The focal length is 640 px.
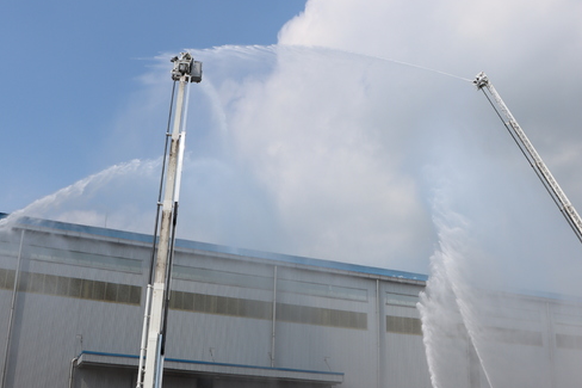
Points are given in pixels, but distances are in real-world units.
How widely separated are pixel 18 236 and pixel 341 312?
2173 centimetres

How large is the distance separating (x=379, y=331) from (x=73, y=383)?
2115cm

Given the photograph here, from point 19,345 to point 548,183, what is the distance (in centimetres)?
3262

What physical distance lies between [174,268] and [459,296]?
58.5 feet

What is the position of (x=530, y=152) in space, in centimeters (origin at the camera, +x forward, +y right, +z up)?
(3942, 1471, 254)

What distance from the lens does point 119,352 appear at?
128 ft

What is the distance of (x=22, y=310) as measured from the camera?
37.0 metres

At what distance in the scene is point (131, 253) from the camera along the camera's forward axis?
4045 cm

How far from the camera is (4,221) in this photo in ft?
89.5

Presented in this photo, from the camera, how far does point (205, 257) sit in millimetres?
41308

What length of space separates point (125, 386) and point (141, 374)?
18.4m

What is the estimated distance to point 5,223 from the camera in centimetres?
2747

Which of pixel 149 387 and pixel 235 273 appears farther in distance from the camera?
pixel 235 273

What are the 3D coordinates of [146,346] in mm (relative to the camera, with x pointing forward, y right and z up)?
(22509, -5133, -5418)

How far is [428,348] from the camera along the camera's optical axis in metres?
34.4

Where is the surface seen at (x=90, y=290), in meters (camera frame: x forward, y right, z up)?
(38.90, -12.25, -5.91)

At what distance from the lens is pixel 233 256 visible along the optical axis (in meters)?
41.9

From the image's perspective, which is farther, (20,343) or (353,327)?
(353,327)

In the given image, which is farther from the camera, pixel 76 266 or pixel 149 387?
pixel 76 266

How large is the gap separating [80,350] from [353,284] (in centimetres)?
1913

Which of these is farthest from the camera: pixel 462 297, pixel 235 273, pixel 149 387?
pixel 235 273

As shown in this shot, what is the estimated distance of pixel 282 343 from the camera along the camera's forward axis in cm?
4279

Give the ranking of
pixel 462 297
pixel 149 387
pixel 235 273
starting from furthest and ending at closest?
pixel 235 273 > pixel 462 297 > pixel 149 387
